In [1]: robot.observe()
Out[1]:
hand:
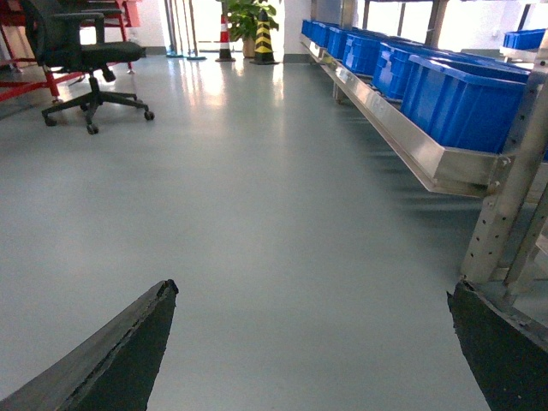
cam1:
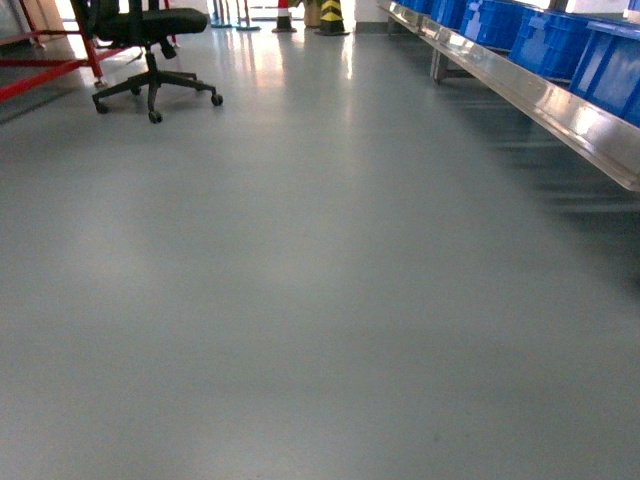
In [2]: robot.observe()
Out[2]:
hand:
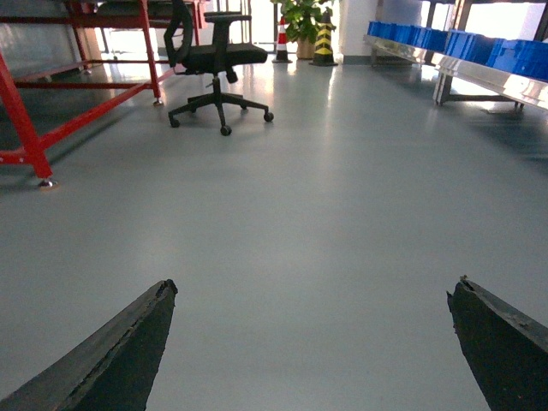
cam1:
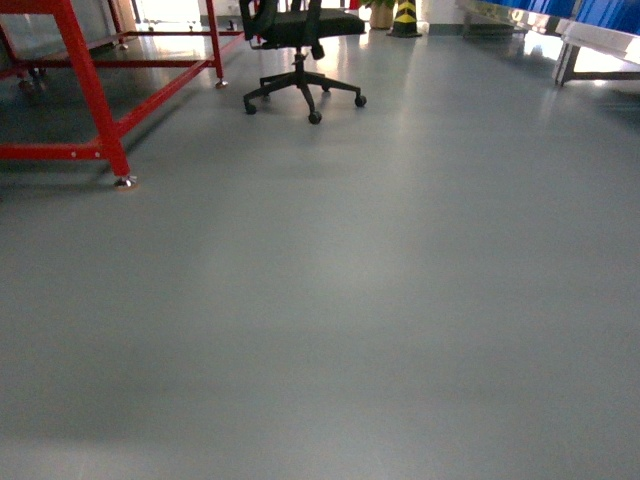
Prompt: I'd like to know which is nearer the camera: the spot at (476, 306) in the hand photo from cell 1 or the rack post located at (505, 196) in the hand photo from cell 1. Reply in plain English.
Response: Between the spot at (476, 306) in the hand photo from cell 1 and the rack post located at (505, 196) in the hand photo from cell 1, the one more in the foreground is the spot at (476, 306) in the hand photo from cell 1.

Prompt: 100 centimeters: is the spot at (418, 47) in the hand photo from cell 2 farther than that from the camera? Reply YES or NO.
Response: YES

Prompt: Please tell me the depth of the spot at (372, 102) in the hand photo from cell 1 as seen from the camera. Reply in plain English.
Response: The depth at the spot at (372, 102) in the hand photo from cell 1 is 123.2 centimeters.

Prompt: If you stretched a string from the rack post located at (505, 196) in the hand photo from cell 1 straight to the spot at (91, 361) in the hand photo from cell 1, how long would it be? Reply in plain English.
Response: The segment joining the rack post located at (505, 196) in the hand photo from cell 1 and the spot at (91, 361) in the hand photo from cell 1 has a length of 87.0 centimeters.

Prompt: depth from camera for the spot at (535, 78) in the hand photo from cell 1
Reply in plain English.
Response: The estimated depth of the spot at (535, 78) in the hand photo from cell 1 from the camera is 64.3 centimeters.

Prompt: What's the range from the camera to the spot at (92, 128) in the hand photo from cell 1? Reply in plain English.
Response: From where the picture was taken, the spot at (92, 128) in the hand photo from cell 1 is about 196.4 centimeters away.

